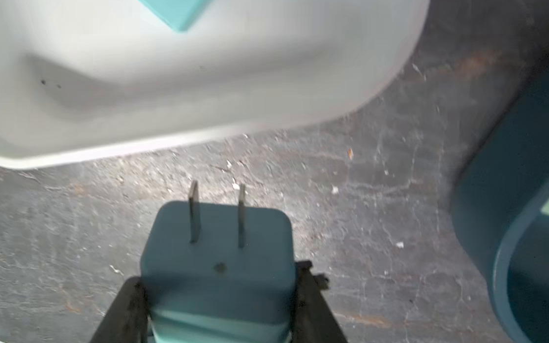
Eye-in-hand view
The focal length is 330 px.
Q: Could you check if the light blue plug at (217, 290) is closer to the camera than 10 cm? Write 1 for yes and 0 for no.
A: 1
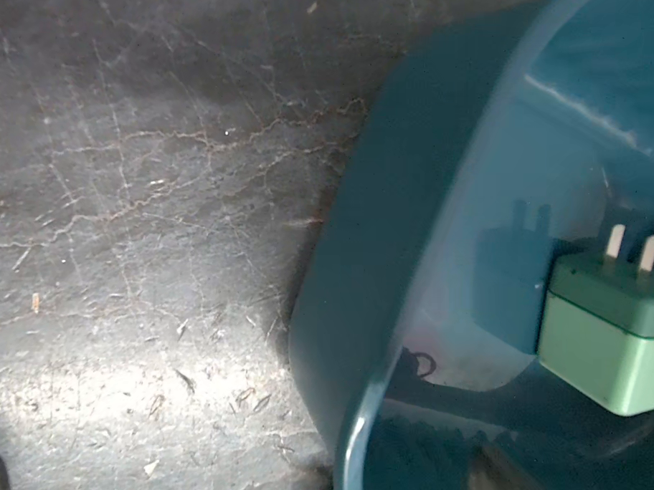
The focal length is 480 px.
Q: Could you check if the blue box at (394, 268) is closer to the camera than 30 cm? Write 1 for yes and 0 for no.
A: 1
